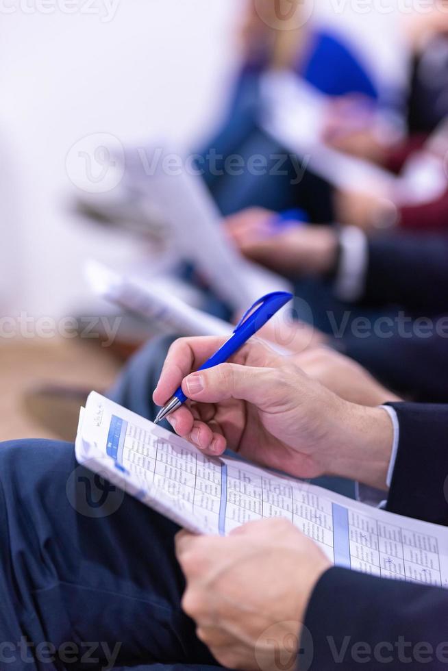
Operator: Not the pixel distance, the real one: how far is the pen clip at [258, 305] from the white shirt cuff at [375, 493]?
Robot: 168mm
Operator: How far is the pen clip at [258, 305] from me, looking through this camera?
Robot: 694mm
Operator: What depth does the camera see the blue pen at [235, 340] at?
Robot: 680mm
